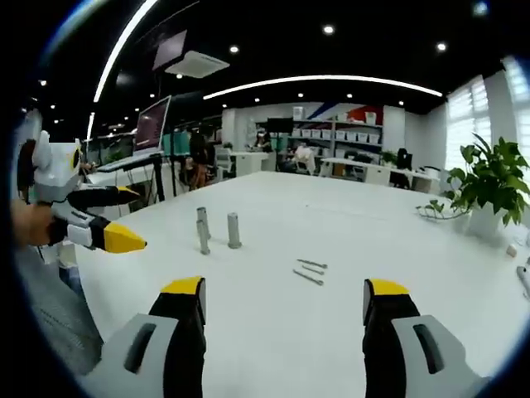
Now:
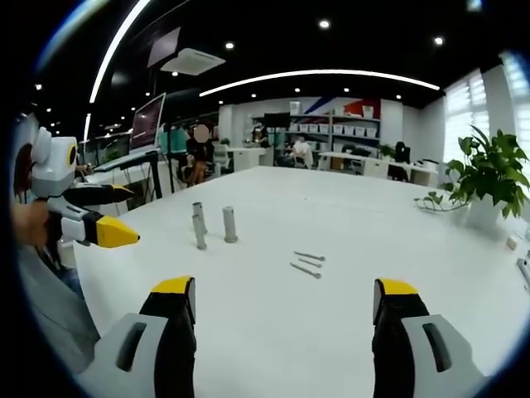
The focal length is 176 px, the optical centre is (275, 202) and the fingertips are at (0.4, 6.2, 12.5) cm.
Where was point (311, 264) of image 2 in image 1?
[314, 271]
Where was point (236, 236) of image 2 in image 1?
[240, 242]
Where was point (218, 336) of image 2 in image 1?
[223, 338]
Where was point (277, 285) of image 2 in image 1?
[281, 291]
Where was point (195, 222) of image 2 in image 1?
[199, 227]
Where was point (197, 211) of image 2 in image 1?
[201, 216]
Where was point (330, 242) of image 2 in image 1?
[331, 248]
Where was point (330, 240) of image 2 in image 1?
[332, 247]
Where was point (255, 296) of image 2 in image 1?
[259, 301]
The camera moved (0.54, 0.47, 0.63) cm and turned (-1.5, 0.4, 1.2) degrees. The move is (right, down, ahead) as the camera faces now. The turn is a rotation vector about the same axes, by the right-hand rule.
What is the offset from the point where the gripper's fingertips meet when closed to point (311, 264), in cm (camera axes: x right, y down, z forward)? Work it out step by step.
Match in image 1: (314, 271)
Lens distortion: small
Without the rotation = (314, 271) rotated by (1.5, -0.4, -1.2) degrees = (314, 265)
Parallax in x = 314 - 311 = 3 px, too small to triangulate
Depth ≈ 25.5 cm
Right of the camera ≈ 5.5 cm
Down from the camera ≈ 9.5 cm
Offset = (right, down, depth) - fingertips = (5.5, 9.5, 25.5) - (0.4, 6.2, 12.5) = (5.1, 3.3, 13.0) cm
Is that point where the fingertips would close? no
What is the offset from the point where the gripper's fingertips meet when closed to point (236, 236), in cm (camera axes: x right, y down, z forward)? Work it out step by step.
Match in image 1: (240, 242)
Lens distortion: small
Without the rotation = (240, 242) rotated by (1.5, -0.4, -1.2) degrees = (240, 238)
Parallax in x = 240 - 236 = 4 px, too small to triangulate
Depth ≈ 31.6 cm
Right of the camera ≈ -7.3 cm
Down from the camera ≈ 6.3 cm
Offset = (right, down, depth) - fingertips = (-7.3, 6.3, 31.6) - (0.4, 6.2, 12.5) = (-7.7, 0.1, 19.1) cm
Is that point where the fingertips would close? no
